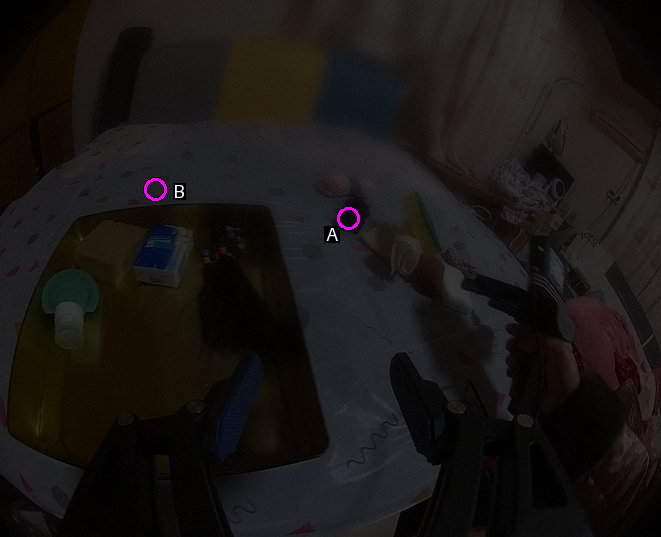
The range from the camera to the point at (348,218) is 41.9 centimeters.
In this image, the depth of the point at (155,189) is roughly 34.4 centimeters.
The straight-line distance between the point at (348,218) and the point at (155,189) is 34.6 centimeters.
